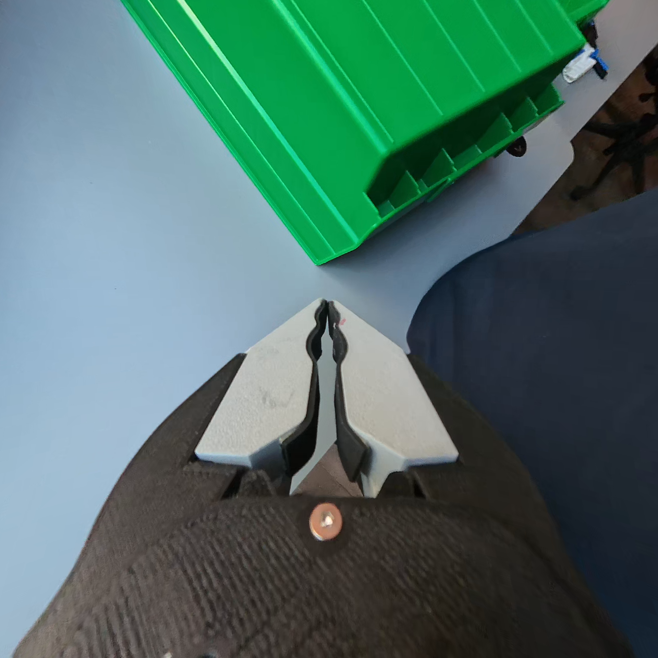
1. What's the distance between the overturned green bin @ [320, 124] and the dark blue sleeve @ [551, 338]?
16.3 cm.
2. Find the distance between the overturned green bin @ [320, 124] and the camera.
13.9 cm.
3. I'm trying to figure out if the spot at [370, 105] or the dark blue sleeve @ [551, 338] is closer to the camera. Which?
The spot at [370, 105].
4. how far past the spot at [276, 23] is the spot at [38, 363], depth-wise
3.4 cm.
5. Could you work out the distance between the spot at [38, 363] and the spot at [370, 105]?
22.3 cm.
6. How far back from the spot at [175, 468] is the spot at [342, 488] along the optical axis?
13.2 cm.
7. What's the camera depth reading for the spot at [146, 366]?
17.3 cm.
